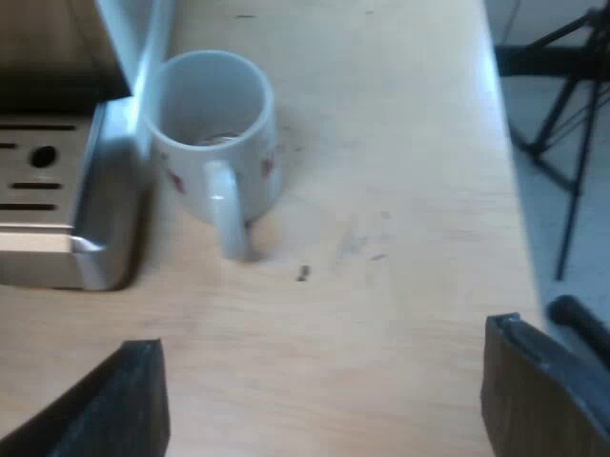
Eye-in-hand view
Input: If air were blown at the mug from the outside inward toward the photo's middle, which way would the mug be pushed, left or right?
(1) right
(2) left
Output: 1
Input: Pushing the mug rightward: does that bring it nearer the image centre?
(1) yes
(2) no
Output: 1
